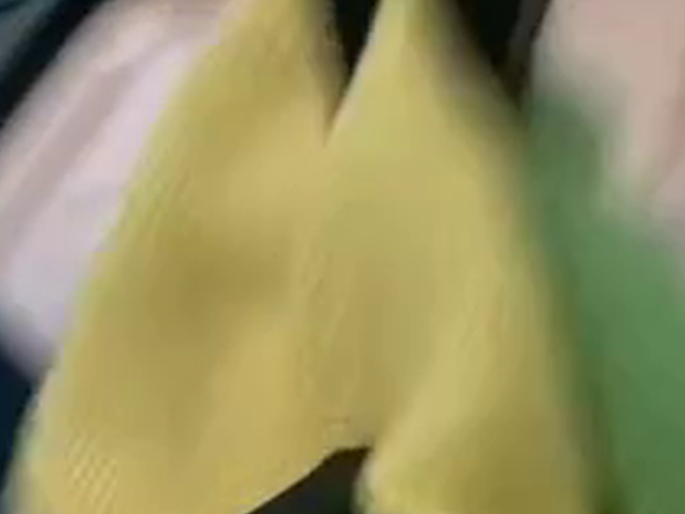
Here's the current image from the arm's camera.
Along the viewing direction, how far away is the surface at (111,166)?
Answer:
45.6 centimetres
Along the viewing direction, how far away is the surface at (260,166)?
Answer:
13.2 centimetres
Along the viewing direction, how far away is the surface at (547,324)?
Answer:
8.7 centimetres
Along the viewing direction, how far away is the surface at (156,486)?
Answer:
14.8 centimetres
Along the viewing direction, how far away is the surface at (114,30)?
Answer:
55.9 centimetres
Along the viewing direction, how far away is the surface at (670,179)?
Answer:
26.9 centimetres
How far from the surface at (111,166) is the surface at (260,166)?
Answer:
33.5 centimetres
